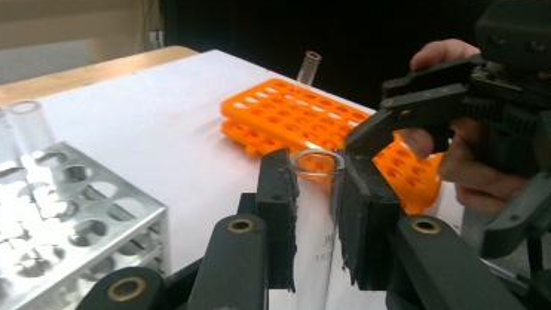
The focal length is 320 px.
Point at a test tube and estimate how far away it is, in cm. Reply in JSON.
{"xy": [30, 123], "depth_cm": 18.5}
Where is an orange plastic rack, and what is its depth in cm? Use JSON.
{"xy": [281, 116], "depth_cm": 36.0}
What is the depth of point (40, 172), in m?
0.196
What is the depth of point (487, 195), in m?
0.224
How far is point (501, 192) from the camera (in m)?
0.212
